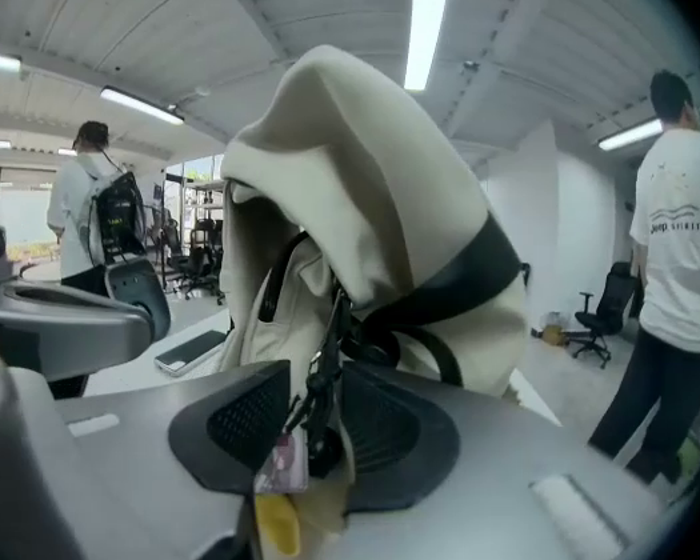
nearer the camera, the spot at pixel (202, 135) or the spot at pixel (435, 95): The spot at pixel (435, 95).
real distance the spot at pixel (435, 95) to the spot at pixel (478, 142): 1.13 m.
point-to-point distance the spot at pixel (494, 199)–the spot at pixel (470, 163): 0.97 m.
the spot at pixel (155, 132) depth (from camera): 1.81 m.
greater camera distance (the spot at pixel (494, 199), the spot at pixel (194, 116)): The spot at pixel (494, 199).
